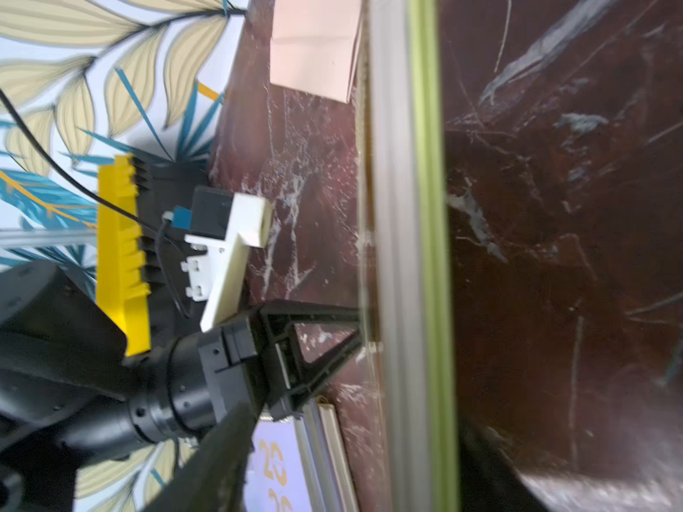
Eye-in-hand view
distance from camera to point column 456, row 189? [mm] Reply in plain English.
Answer: 155 millimetres, roughly.
What's the distance from my viewpoint to point column 335, row 36? [mm] Reply in plain English.
Answer: Looks like 222 millimetres.
How far would I have to move to get from point column 335, row 36 to point column 479, row 234 in a straight line? [mm] Reply in plain English.
Answer: Somewhere around 183 millimetres.
Find the distance between point column 244, row 342 and the camera. [mm] Reply in plain English.
Answer: I'd estimate 156 millimetres.
What's the distance between point column 46, row 113 and point column 456, row 189? [mm] Reply in plain English.
Answer: Roughly 659 millimetres.
Out of point column 503, row 252 and point column 46, row 113, which one is the farther away? Reply in plain English.
Answer: Point column 46, row 113 is farther.
Work out how far point column 479, row 234 is from the camera's viewpoint. [mm] Reply in plain English.
Answer: Point column 479, row 234 sits about 147 millimetres away.
Estimate the camera's range to point column 484, row 110. [mm] Reply in plain English.
Answer: Estimated at 140 millimetres.
